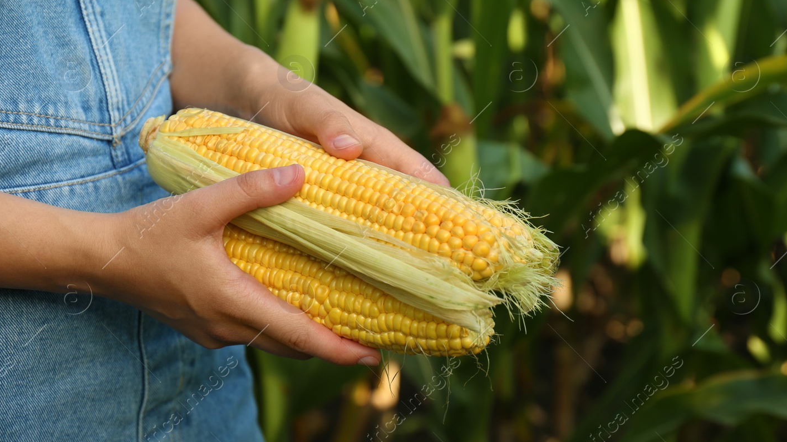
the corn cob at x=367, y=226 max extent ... 22cm.
